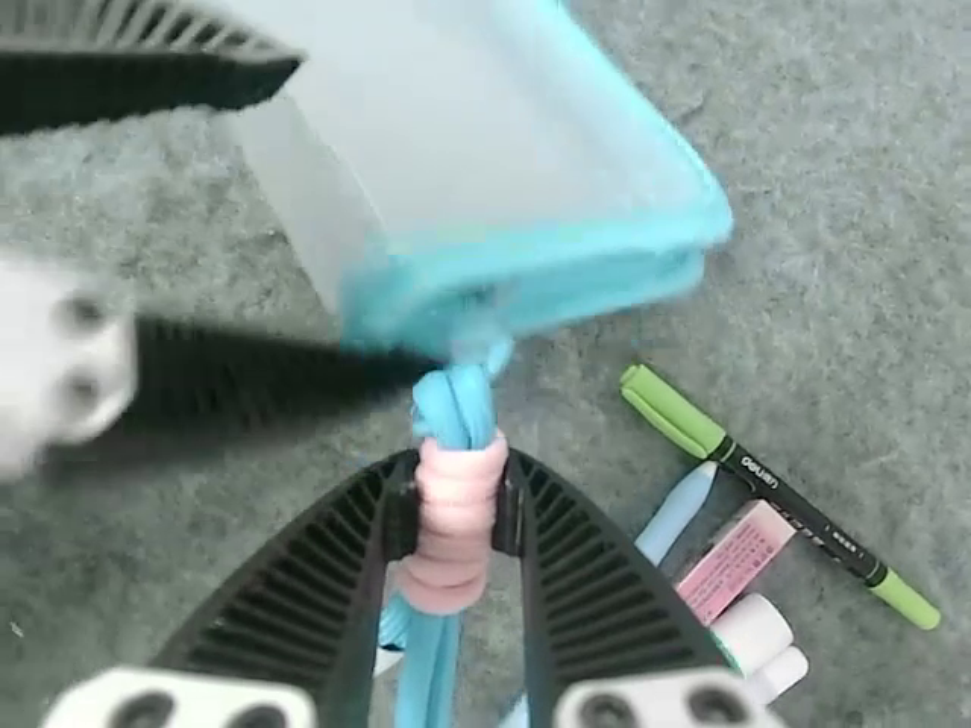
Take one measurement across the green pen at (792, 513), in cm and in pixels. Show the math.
Actual span ≈ 14.4 cm
Edges: (622, 373), (932, 629)
Span in the image = √((932 - 622)² + (629 - 373)²) = 402 px
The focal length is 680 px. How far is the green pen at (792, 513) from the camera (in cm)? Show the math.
Distance from the camera = focal length · actual span / span in the image = 680 · 14.4 / 402 = 24.4 cm
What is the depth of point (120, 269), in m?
0.246
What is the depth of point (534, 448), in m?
0.257
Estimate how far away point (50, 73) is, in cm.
11.3
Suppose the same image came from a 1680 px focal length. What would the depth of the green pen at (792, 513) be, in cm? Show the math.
Distance from the camera = focal length · actual span / span in the image = 1680 · 14.4 / 402 = 60.2 cm
